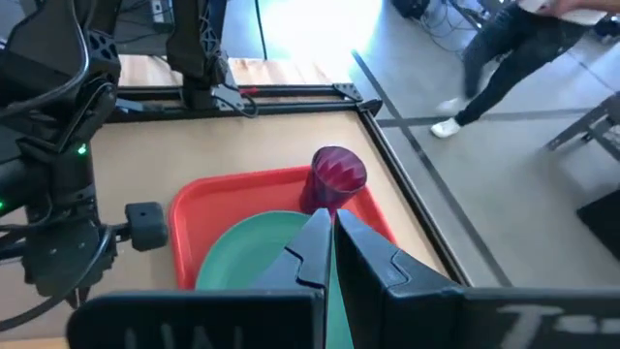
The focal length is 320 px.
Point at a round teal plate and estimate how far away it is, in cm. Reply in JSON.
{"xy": [244, 252], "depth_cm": 46.1}
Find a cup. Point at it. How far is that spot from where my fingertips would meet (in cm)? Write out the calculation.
Where the fingertips would meet: at (339, 228), depth: about 10.9 cm
Cup: at (336, 175), depth: about 52.6 cm
Forward = object depth - fingertip depth = 52.6 - 10.9 = 41.7 cm
Right of the fingertips: about 3.5 cm
Down from the fingertips: about -1.7 cm
Straight-line distance = sqrt(forward^2 + right^2 + down^2) = sqrt(41.7^2 + 3.5^2 + (-1.7)^2) = 41.9 cm
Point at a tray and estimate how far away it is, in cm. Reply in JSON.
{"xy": [216, 202], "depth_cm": 51.2}
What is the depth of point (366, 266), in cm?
7.1
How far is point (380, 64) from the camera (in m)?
2.652
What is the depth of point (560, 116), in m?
3.115
